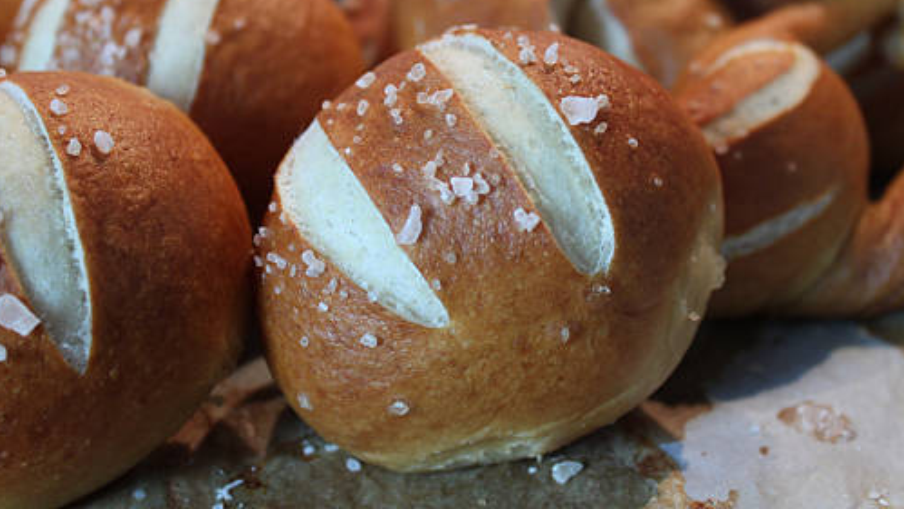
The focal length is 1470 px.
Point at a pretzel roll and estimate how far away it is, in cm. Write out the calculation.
Position in the image: (488, 252)
Endpoints: (281, 383), (687, 122)
Size in pixels = √((687 - 281)² + (383 - 122)²) = 483 px
True size ≈ 6.5 cm
Depth = focal length · true size / size in pixels = 1470 · 6.5 / 483 = 19.8 cm
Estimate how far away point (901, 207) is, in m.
0.250
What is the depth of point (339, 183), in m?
0.202
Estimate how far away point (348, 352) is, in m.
0.198
